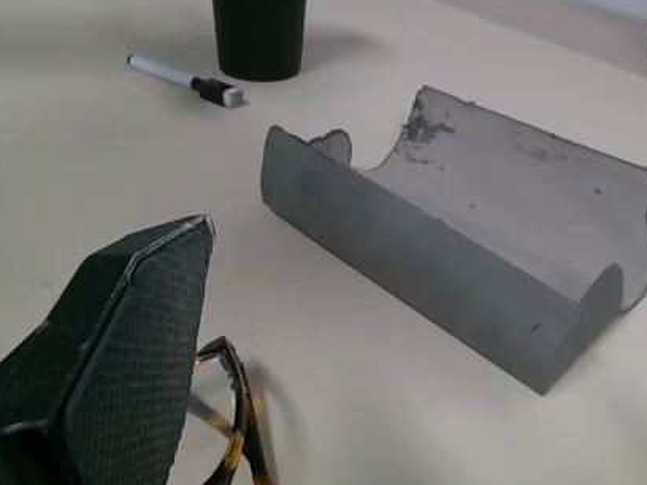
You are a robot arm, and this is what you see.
### How far is it from the surface at column 154, row 303 over to the surface at column 386, row 338? (in inches) Answer in a sentence.
Measured point to point, the surface at column 154, row 303 and the surface at column 386, row 338 are 6.3 inches apart.

### what is distance of the surface at column 441, row 238 to the camera
(in inches) Answer in a sentence.
The distance between the lens and the surface at column 441, row 238 is 8.9 inches.

### The surface at column 294, row 466 is how far from the surface at column 441, row 238? (in inches) Answer in a sentence.
The actual distance between the surface at column 441, row 238 and the surface at column 294, row 466 is close to 3.6 inches.

### Distance of the surface at column 386, row 338 from the lens? (in inches) Answer in a sentence.
From the look of it, the surface at column 386, row 338 is 9.1 inches from the camera.

### What's the depth to the surface at column 294, row 466? (in inches) Answer in a sentence.
The surface at column 294, row 466 lies at roughly 7.3 inches from the camera.

### Now determine: the surface at column 154, row 303 or the surface at column 606, row 395, which is farther from the camera? Answer in a sentence.
Of the surface at column 154, row 303 and the surface at column 606, row 395, the camera is farther from the surface at column 606, row 395.

### distance from camera to the surface at column 170, row 365? (in inches) Answer in a sentence.
The estimated depth of the surface at column 170, row 365 from the camera is 3.3 inches.

### How far away from the viewer does the surface at column 311, row 205 sit? (in inches) Answer in a sentence.
From where the picture was taken, the surface at column 311, row 205 is about 10.6 inches away.

